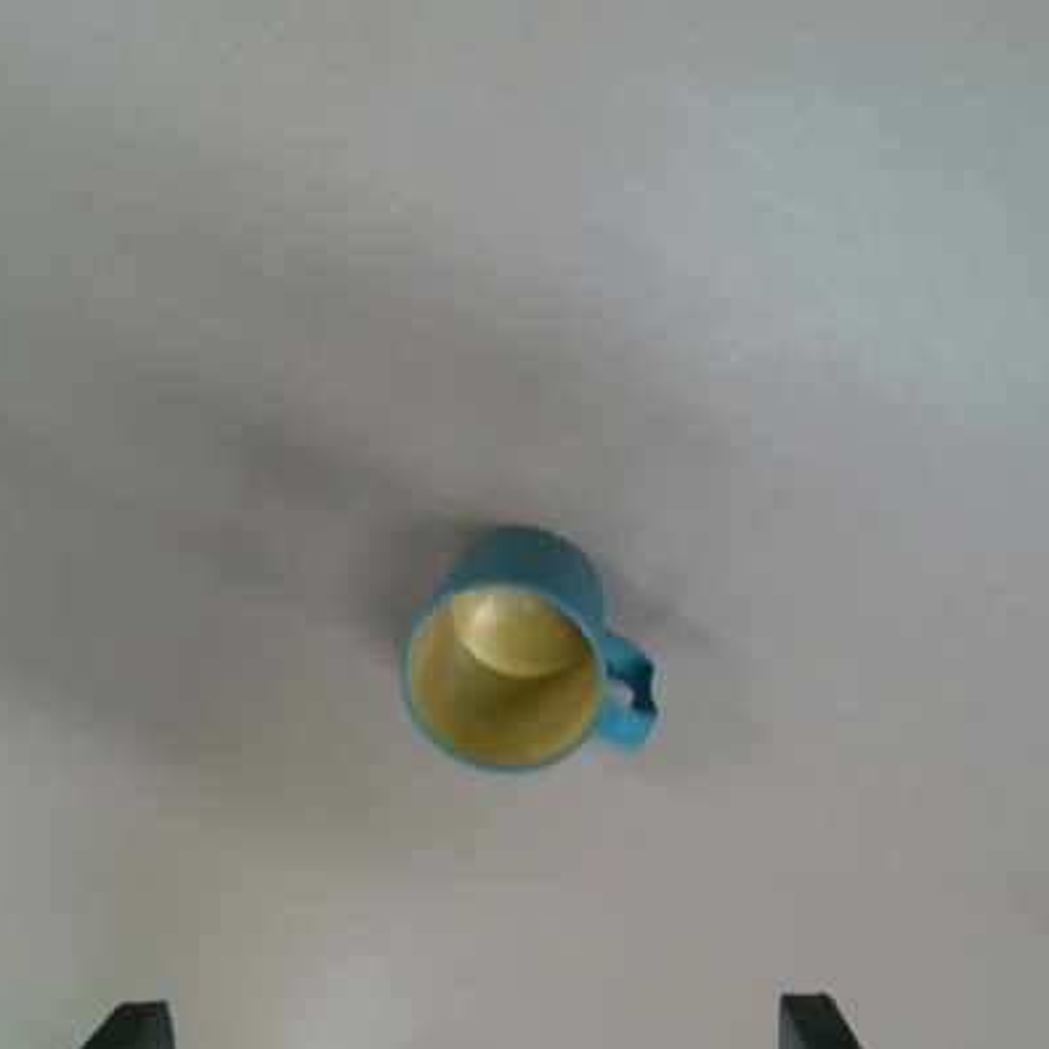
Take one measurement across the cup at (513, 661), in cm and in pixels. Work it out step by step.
Actual size ≈ 9.4 cm
Opposite edges: (456, 566), (569, 752)
Size in pixels = √((569 − 456)² + (752 − 566)²) = 218 px
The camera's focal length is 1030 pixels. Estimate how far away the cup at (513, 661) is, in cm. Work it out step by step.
Depth = focal length × actual size / size in pixels = 1030 × 9.4 / 218 = 44.4 cm
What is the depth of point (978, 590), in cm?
46.5
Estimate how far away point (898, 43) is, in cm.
39.4
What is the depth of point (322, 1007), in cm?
58.3
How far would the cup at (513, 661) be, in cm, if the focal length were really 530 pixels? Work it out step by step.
Depth = focal length × actual size / size in pixels = 530 × 9.4 / 218 = 22.9 cm
